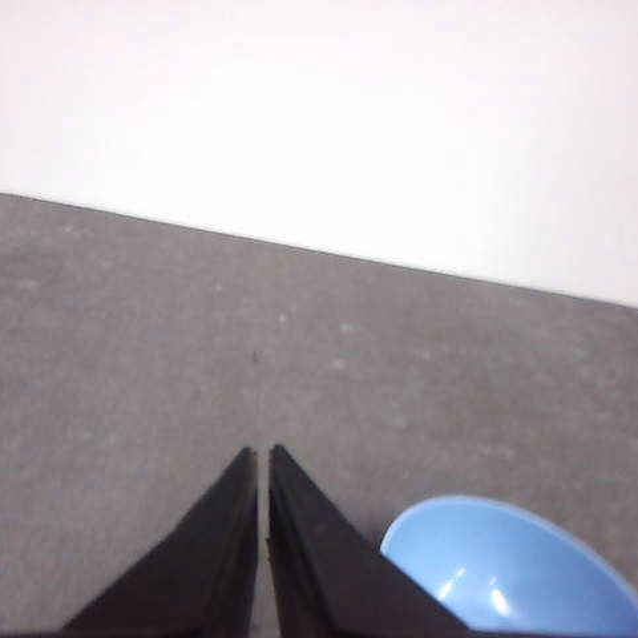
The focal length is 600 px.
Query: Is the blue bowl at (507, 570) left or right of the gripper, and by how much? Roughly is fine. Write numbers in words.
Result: one hundred thirty-four millimetres to the right
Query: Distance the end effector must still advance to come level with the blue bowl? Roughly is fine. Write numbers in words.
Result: one hundred sixty-two millimetres
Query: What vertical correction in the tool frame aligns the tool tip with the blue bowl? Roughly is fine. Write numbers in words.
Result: one hundred seventy-eight millimetres down
